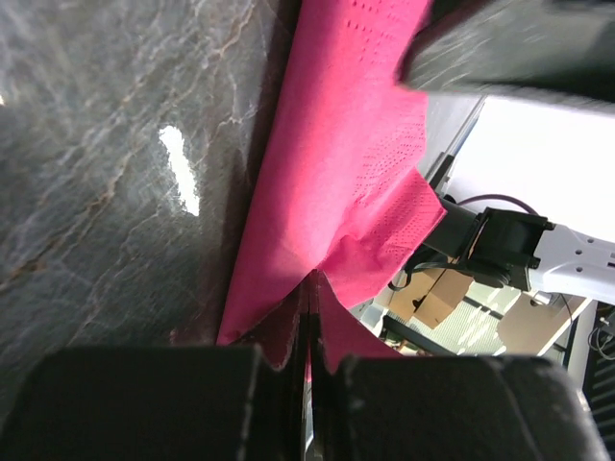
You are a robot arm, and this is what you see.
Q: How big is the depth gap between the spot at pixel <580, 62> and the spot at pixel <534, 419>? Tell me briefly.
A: Around 69 mm deeper.
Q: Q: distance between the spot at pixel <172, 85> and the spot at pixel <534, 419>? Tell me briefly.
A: Best guess: 64 mm.
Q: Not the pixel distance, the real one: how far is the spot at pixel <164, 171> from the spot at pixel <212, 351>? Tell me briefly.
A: It's about 44 mm.
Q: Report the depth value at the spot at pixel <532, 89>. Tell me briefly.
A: It's about 104 mm away.
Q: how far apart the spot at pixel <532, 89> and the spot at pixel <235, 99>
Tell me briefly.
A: Best guess: 83 mm.
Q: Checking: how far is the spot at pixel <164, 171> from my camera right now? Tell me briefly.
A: About 68 mm.
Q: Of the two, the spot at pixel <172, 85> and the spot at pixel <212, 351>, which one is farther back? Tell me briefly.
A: The spot at pixel <172, 85>, I'd say.
